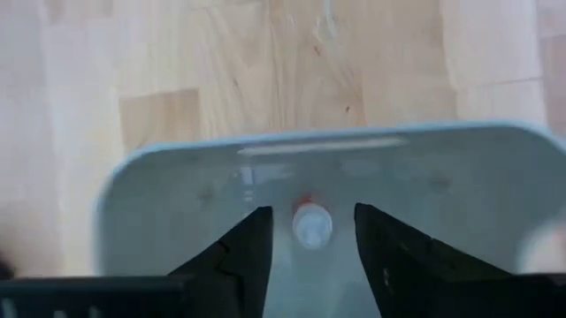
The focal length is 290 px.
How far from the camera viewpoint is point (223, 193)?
0.527 ft

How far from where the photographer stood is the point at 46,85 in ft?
0.580

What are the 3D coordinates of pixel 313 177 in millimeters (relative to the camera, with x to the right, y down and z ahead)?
(15, 8, 158)

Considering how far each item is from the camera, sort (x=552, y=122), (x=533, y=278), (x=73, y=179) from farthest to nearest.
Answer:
(x=73, y=179) → (x=552, y=122) → (x=533, y=278)

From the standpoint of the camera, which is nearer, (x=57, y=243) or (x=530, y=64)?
(x=530, y=64)

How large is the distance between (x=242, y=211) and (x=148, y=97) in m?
0.089

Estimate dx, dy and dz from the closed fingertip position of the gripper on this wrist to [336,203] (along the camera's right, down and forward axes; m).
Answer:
(0.018, 0.004, 0.047)

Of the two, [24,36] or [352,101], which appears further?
[24,36]

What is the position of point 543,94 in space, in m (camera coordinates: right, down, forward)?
(0.136, -0.036, 0.150)

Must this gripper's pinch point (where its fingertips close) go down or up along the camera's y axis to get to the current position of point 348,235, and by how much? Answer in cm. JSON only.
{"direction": "down", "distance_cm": 2.1}

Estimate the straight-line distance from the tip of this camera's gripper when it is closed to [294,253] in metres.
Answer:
0.059

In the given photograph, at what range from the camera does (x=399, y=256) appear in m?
0.073

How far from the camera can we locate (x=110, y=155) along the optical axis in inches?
6.77

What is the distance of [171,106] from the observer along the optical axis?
169 millimetres

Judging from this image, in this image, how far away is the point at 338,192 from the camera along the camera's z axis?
15.7cm

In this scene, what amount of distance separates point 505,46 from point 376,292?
0.493ft

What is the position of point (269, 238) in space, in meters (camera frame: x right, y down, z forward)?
(-0.005, 0.025, 0.093)

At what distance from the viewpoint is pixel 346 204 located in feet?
0.513

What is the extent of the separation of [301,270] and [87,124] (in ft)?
0.508

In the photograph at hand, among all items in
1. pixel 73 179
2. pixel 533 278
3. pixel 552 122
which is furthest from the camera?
pixel 73 179

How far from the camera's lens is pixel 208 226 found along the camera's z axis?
16.1 centimetres

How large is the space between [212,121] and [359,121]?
83 millimetres

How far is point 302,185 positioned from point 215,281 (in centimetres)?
11.3

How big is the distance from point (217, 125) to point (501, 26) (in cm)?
16.5

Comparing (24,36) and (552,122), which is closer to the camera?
(552,122)

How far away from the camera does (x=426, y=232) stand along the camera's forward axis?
0.152m

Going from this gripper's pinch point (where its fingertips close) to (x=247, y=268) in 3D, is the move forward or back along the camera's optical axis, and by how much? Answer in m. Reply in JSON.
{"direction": "back", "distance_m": 0.043}
